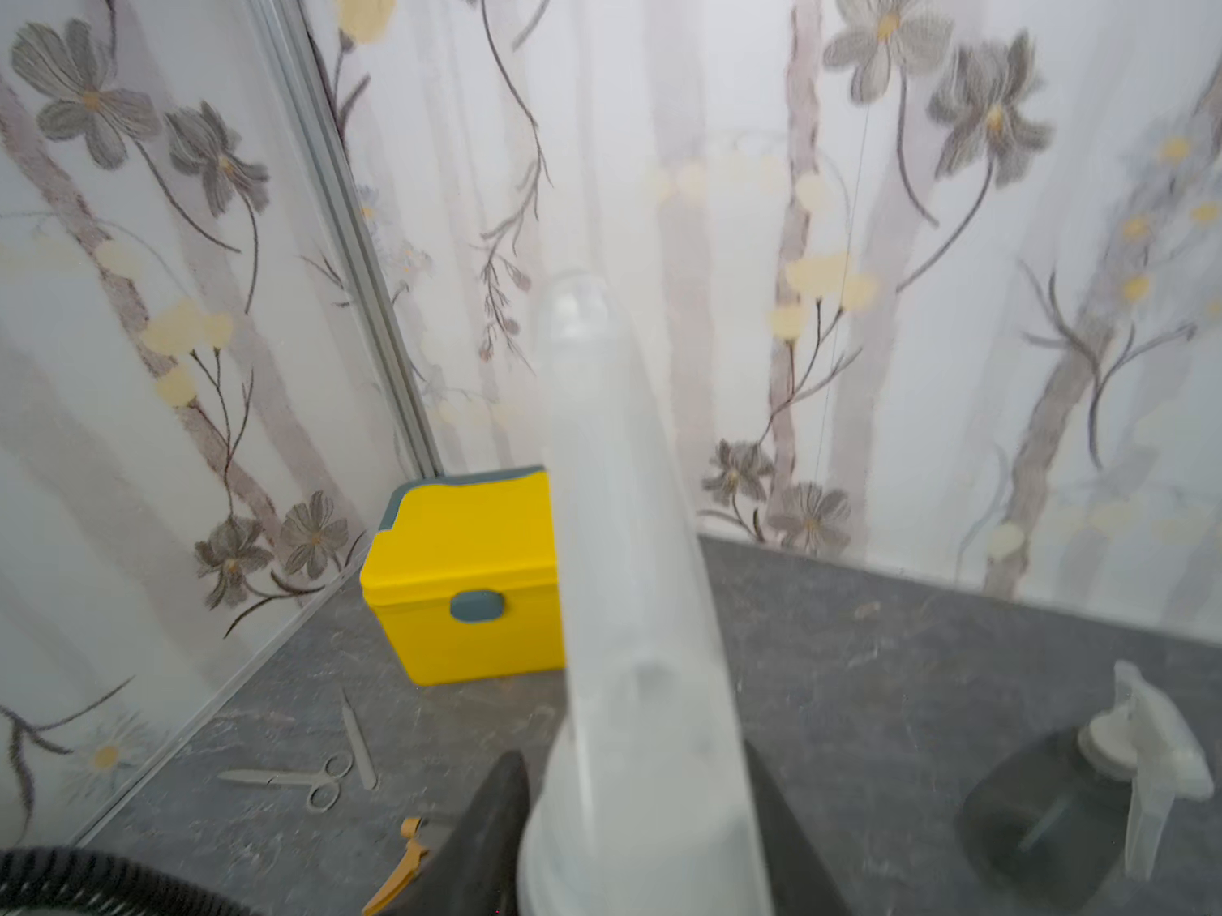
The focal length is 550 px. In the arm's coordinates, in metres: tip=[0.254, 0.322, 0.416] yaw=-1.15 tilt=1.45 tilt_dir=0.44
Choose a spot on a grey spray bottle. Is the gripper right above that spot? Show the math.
Grey spray bottle: pixel (1039, 809)
Going straight down, the gripper lands: below the image
Gap right in the image ≈ 0.243 m
Gap up in the image ≈ 0.146 m
Image right, in the arm's axes = (cos(yaw), sin(yaw)) = (cos(-1.15), sin(-1.15)) = (0.408, -0.913)
Image up, in the arm's axes = (-sin(yaw), cos(yaw)) = (0.913, 0.408)
Move = gap right × image right + gap up × image up = 0.243 × (0.408, -0.913) + 0.146 × (0.913, 0.408) = (0.232, -0.162) m
Goal = tip + move = (0.254, 0.322) + (0.232, -0.162) = (0.486, 0.160) m
Length of the move = √(0.232² + (-0.162)²) = 0.283 m
Lined up (within 0.02 m)? 0.283 ≥ 0.02, so no
